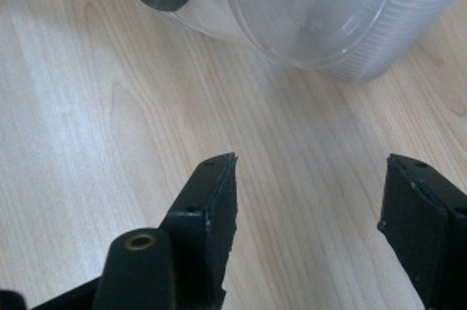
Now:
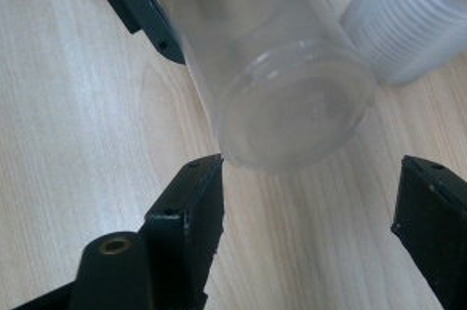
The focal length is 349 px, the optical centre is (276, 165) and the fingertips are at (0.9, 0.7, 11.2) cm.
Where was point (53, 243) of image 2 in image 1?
[28, 271]
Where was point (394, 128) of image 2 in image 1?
[366, 122]
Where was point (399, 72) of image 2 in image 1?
[365, 67]
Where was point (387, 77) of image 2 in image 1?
[354, 73]
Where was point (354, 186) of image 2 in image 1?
[333, 182]
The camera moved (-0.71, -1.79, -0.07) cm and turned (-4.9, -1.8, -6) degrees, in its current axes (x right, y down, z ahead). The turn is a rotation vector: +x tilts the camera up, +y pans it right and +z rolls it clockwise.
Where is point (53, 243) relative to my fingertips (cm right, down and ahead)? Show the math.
Match in image 1: (28, 271)
Lens distortion: small
Without the rotation = (28, 271) rotated by (4.9, 1.8, 6) degrees = (41, 213)
Parallax in y = 213 - 243 = -30 px
Pixels from centre = 213 - 165 = 48 px
Depth = (focal length * move down - pixels from centre * move ahead) / parallax = (349 * (-1.79) - 48 * (-0.07)) / (-30) = (-624.71 - (-3.36)) / (-30) = -621.35 / (-30) = 20.7 cm
Right of the camera = (x - centre x) * depth / focal length = (53 - 276) * 20.7 / 349 = -13.2 cm
Down from the camera = (y - centre y) * depth / focal length = (243 - 165) * 20.7 / 349 = 4.6 cm
Offset = (right, down, depth) - fingertips = (-13.2, 4.6, 20.7) - (0.9, 0.7, 11.2) = (-14.1, 3.9, 9.5) cm
Would closing now pinch that exact spot? no
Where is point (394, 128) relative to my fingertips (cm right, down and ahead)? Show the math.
Match in image 1: (366, 122)
Lens distortion: small
Without the rotation = (366, 122) rotated by (4.9, 1.8, 6) degrees = (385, 101)
Parallax in y = 101 - 128 = -27 px
Pixels from centre = 101 - 165 = -64 px
Depth = (focal length * move down - pixels from centre * move ahead) / parallax = (349 * (-1.79) - (-64) * (-0.07)) / (-27) = (-624.71 - 4.48) / (-27) = -629.19 / (-27) = 23.3 cm
Right of the camera = (x - centre x) * depth / focal length = (394 - 276) * 23.3 / 349 = 7.9 cm
Down from the camera = (y - centre y) * depth / focal length = (128 - 165) * 23.3 / 349 = -2.5 cm
Offset = (right, down, depth) - fingertips = (7.9, -2.5, 23.3) - (0.9, 0.7, 11.2) = (7.0, -3.2, 12.1) cm
Would closing now pinch that exact spot? no
